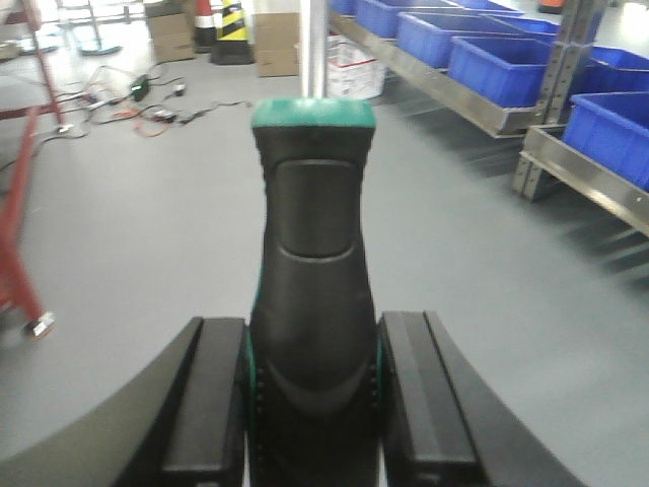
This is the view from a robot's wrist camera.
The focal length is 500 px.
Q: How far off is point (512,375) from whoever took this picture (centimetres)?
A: 135.5cm
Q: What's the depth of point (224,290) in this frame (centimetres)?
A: 161.4cm
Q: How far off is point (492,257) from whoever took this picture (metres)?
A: 1.747m
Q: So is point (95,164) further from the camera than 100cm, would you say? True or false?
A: true
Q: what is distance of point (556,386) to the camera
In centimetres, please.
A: 133.0cm
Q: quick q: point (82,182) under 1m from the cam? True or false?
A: false
